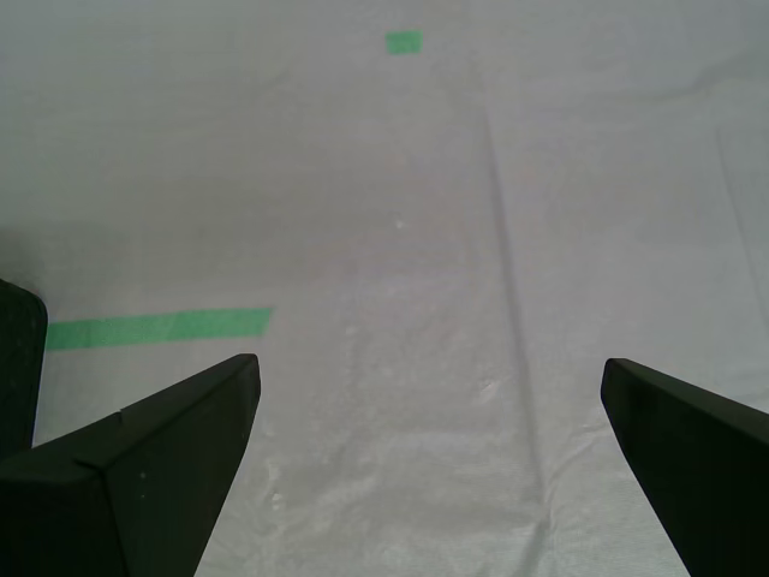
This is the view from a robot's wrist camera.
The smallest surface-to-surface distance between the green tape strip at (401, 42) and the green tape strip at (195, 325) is 21.7 cm.
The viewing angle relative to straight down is 14°.
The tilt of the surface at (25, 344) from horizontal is 41°.
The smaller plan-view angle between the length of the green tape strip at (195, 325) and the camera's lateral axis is 4°.
